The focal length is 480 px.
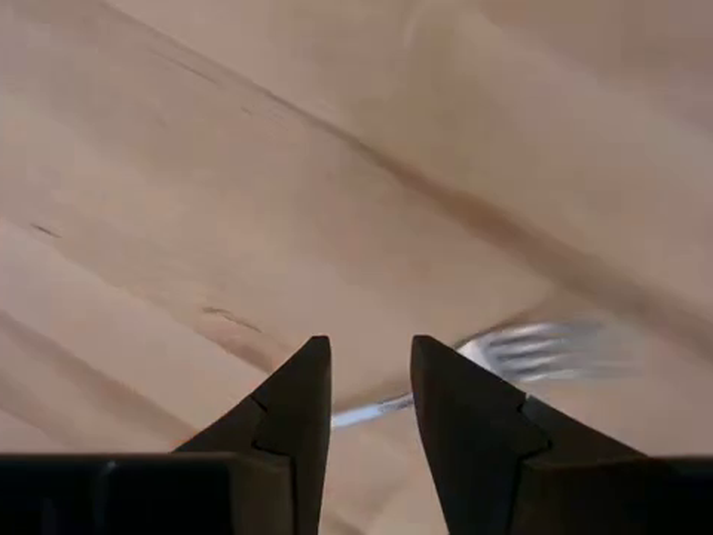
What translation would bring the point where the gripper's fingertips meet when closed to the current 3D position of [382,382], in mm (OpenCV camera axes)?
(4, 22, 63)

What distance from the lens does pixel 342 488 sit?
7.48 inches

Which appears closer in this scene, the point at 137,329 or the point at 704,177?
the point at 704,177

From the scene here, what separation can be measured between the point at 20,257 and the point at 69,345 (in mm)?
40

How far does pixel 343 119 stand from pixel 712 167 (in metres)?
0.103

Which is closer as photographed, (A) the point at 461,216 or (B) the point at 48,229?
(A) the point at 461,216

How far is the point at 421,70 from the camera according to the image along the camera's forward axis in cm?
13.9

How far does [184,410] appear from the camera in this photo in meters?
0.193

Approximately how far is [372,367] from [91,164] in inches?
4.86

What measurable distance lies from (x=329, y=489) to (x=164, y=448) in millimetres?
73

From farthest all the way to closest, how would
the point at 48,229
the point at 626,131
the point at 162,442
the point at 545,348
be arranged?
the point at 162,442
the point at 48,229
the point at 545,348
the point at 626,131

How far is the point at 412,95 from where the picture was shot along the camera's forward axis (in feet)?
0.465

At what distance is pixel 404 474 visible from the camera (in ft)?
0.600

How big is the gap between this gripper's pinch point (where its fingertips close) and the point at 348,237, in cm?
5.7

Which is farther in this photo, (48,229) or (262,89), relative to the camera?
(48,229)

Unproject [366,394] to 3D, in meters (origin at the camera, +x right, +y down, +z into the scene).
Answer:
(0.003, 0.046, 0.175)

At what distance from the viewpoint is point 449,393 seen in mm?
83

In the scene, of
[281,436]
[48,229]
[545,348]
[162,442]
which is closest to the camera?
[281,436]

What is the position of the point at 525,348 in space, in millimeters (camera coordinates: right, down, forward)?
(55, 26, 159)

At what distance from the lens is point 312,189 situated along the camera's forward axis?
0.156 m

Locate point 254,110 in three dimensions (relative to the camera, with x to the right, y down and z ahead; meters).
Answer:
(-0.032, -0.050, 0.151)

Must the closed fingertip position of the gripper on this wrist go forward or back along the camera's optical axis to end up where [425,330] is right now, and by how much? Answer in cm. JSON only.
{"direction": "forward", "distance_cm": 5.4}

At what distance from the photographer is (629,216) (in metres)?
0.142

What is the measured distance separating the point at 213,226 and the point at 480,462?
123 mm

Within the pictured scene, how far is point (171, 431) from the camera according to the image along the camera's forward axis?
0.648 feet

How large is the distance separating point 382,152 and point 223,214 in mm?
58

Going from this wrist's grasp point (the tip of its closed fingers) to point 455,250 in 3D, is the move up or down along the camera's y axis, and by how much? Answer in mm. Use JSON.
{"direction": "up", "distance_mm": 24}
